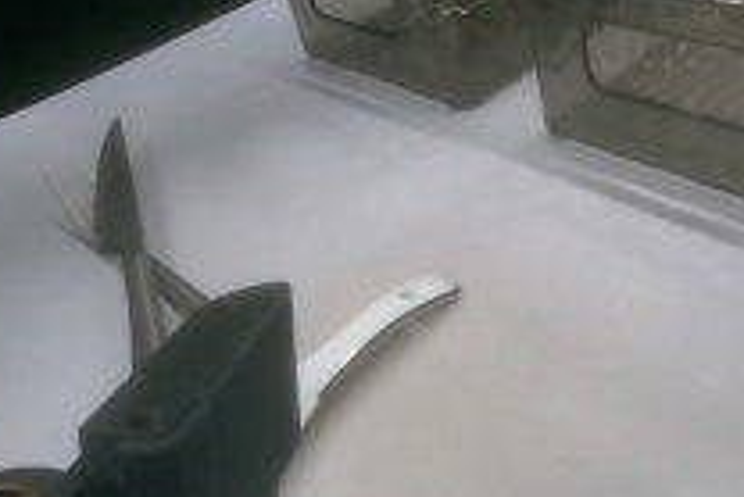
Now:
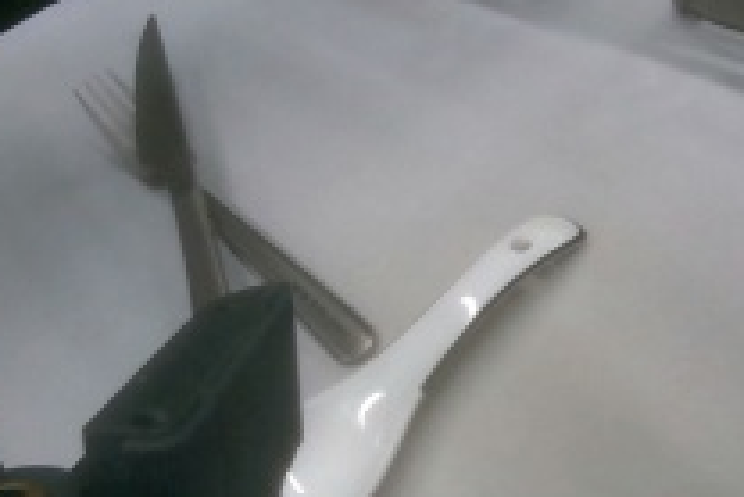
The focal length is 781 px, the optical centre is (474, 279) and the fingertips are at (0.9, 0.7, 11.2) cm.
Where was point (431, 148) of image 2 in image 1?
[343, 227]
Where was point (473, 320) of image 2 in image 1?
[361, 346]
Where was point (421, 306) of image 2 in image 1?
[323, 343]
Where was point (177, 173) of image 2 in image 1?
[127, 242]
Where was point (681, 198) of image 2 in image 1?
[537, 265]
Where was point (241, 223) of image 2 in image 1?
[182, 282]
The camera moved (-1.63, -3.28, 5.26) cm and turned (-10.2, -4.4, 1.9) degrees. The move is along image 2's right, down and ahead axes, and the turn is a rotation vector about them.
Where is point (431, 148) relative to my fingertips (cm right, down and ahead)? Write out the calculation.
Match in image 1: (343, 227)
Lens distortion: small
Without the rotation = (343, 227) rotated by (10.2, 4.4, -1.9) degrees = (397, 89)
Shift in y = 89 - 148 = -59 px
Pixels from centre = 89 - 279 = -190 px
Depth = (focal length * move down - pixels from centre * move ahead) / shift = (781 * (-3.28) - (-190) * 5.26) / (-59) = (-2561.68 - (-999.4)) / (-59) = -1562.28 / (-59) = 26.5 cm
Right of the camera = (x - centre x) * depth / focal length = (431 - 474) * 26.5 / 781 = -1.5 cm
Down from the camera = (y - centre y) * depth / focal length = (148 - 279) * 26.5 / 781 = -4.4 cm
From the fingertips = (right, down, depth) - fingertips = (-1.5, -4.4, 26.5) - (0.9, 0.7, 11.2) = (-2.4, -5.1, 15.3) cm
Is that point where the fingertips would close? no
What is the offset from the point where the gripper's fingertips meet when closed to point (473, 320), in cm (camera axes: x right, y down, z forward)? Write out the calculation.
Match in image 1: (361, 346)
Lens distortion: small
Without the rotation = (361, 346) rotated by (10.2, 4.4, -1.9) degrees = (422, 209)
Shift in y = 209 - 320 = -111 px
Pixels from centre = 209 - 279 = -70 px
Depth = (focal length * move down - pixels from centre * move ahead) / shift = (781 * (-3.28) - (-70) * 5.26) / (-111) = (-2561.68 - (-368.2)) / (-111) = -2193.48 / (-111) = 19.8 cm
Right of the camera = (x - centre x) * depth / focal length = (473 - 474) * 19.8 / 781 = 0.0 cm
Down from the camera = (y - centre y) * depth / focal length = (320 - 279) * 19.8 / 781 = 1.0 cm
From the fingertips = (right, down, depth) - fingertips = (0.0, 1.0, 19.8) - (0.9, 0.7, 11.2) = (-0.9, 0.3, 8.6) cm
Is that point where the fingertips would close? no
